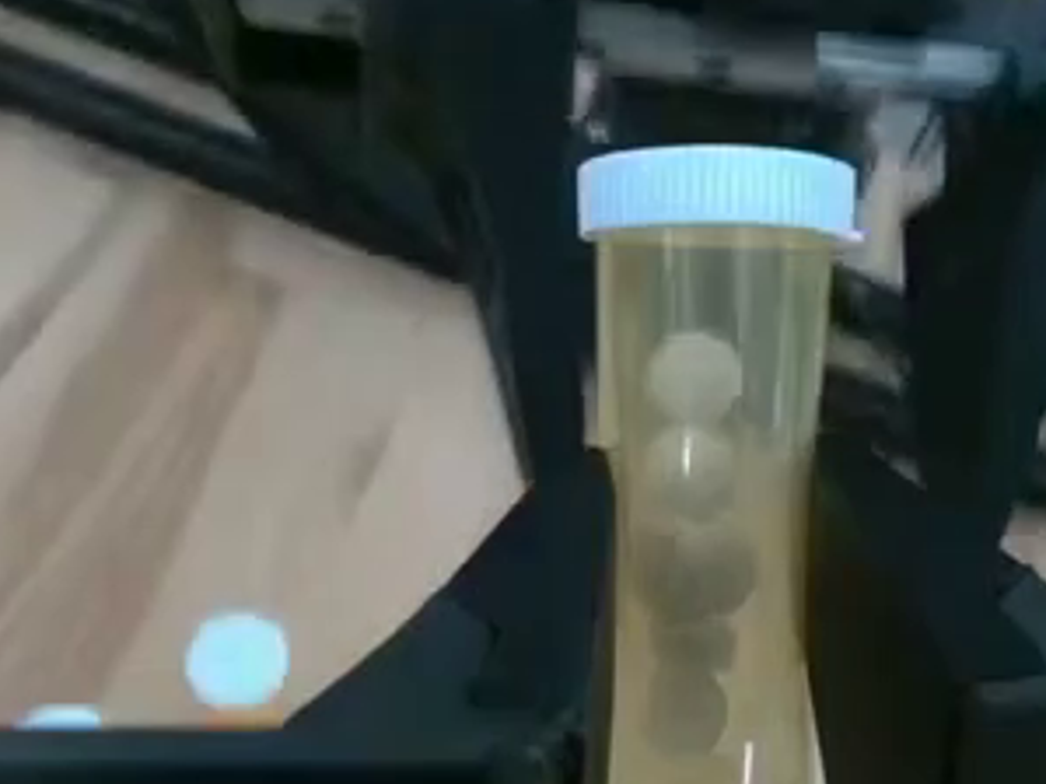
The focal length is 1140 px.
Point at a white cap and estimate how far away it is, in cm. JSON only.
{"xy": [236, 659], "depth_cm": 29.7}
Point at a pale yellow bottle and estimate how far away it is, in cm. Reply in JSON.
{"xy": [718, 222], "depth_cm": 9.6}
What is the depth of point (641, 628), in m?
0.095
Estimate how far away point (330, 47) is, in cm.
18.0
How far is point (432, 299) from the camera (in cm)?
46.2
